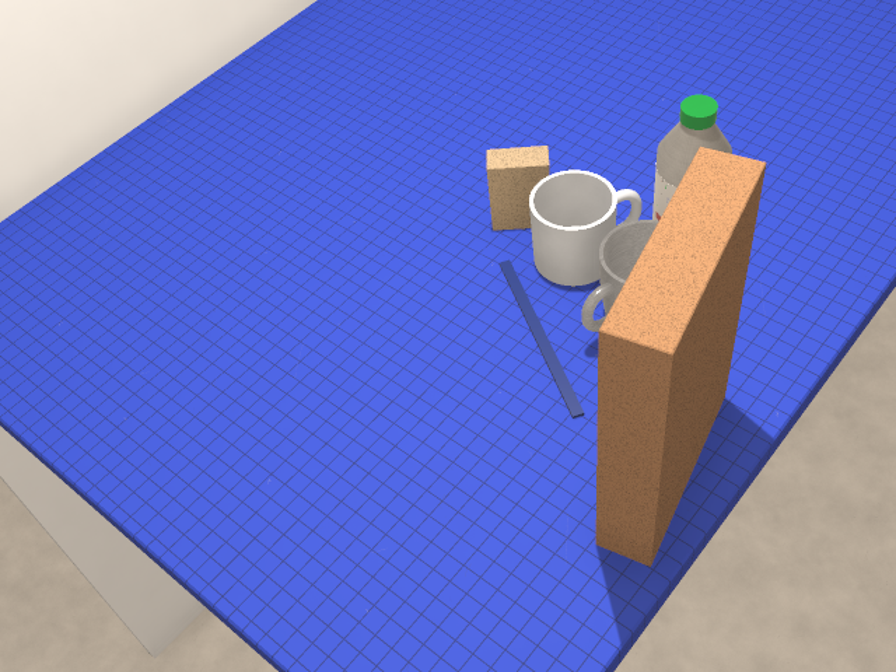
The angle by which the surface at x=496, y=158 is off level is 0°.
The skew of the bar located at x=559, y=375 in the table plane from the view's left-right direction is 73°.
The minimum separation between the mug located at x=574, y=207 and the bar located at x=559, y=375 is 2 centimeters.
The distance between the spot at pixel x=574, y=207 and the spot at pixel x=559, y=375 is 18 centimeters.
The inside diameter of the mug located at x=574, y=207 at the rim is 7 centimeters.
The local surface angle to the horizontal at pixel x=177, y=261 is 0°.
